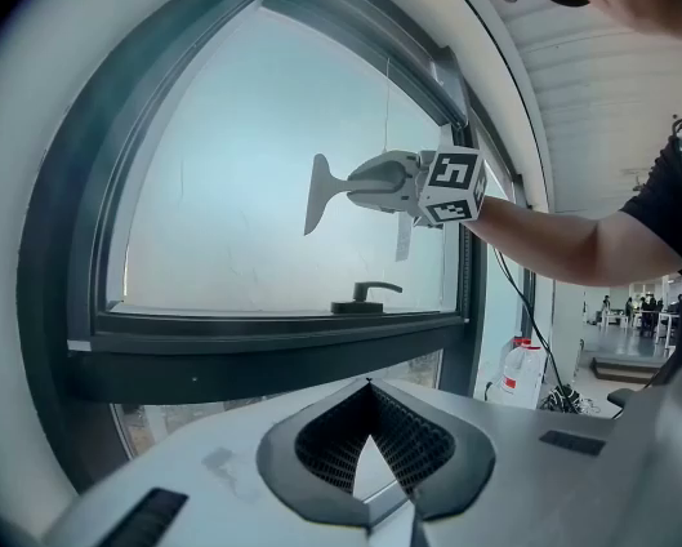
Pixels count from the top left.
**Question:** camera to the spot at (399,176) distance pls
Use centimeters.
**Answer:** 26.9

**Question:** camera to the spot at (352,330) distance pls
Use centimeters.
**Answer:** 32.1

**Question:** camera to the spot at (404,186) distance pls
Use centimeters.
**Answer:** 26.4

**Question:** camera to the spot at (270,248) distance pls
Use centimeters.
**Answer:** 32.0

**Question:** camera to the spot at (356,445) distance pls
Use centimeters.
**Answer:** 8.5

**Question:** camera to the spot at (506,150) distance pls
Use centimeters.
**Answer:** 130.3

